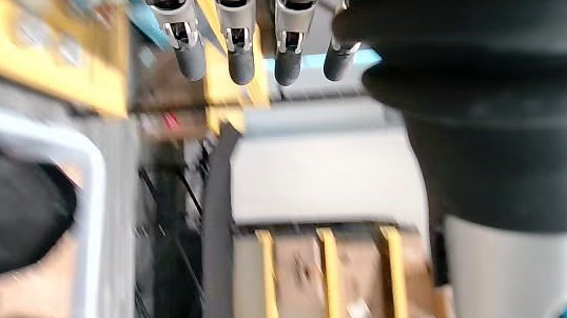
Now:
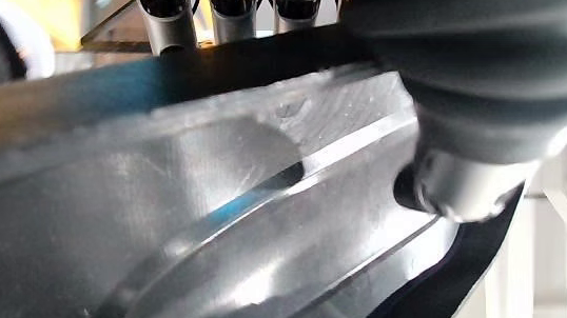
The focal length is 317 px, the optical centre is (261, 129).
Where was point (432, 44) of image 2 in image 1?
on the gripper
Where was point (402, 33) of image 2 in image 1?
on the gripper
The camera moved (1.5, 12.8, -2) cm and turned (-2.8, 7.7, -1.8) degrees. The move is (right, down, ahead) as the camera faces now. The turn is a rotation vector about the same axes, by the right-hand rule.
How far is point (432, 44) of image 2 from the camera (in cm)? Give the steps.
Same point in image 1: it moves with the camera, so can't triangulate
Depth by eye ≈ 5.6 cm
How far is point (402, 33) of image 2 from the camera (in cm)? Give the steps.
Same point in image 1: it moves with the camera, so can't triangulate
Depth by eye ≈ 5.8 cm
